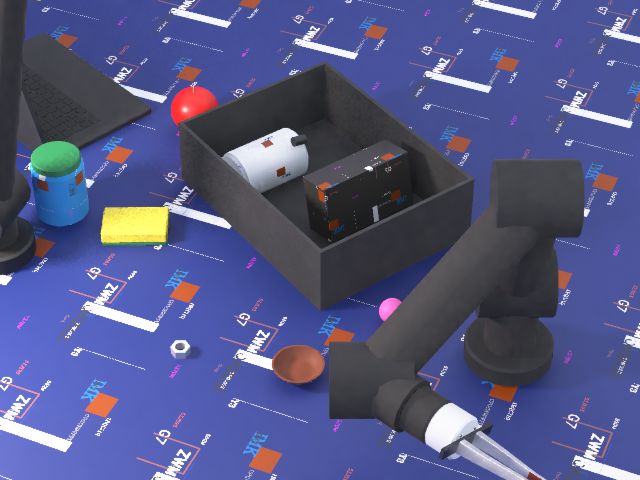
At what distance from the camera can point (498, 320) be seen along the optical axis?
235.3cm

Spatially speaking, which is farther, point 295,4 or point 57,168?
point 295,4

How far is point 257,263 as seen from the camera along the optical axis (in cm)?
260.1

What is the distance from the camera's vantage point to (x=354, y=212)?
2619 mm

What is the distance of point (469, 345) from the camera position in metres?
2.411

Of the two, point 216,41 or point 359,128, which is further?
point 216,41

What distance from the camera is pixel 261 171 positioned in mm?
2671

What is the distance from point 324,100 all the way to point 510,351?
68.2cm

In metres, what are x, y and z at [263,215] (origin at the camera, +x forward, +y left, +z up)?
(2.551, 0.088, 0.038)

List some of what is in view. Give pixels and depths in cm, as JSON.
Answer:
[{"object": "laptop", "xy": [69, 98], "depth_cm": 291.4}, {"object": "jar", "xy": [269, 160], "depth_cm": 267.8}]

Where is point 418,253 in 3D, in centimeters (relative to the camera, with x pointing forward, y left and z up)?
(258.9, -15.7, -2.1)

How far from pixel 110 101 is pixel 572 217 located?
3.633 feet

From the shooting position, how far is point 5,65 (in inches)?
91.33

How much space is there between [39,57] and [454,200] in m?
0.898

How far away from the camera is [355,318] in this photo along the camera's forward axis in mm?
2505

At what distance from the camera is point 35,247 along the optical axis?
2615mm

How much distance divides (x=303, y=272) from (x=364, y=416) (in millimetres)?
437

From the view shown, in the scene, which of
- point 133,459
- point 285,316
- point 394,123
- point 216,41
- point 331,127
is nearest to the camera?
point 133,459
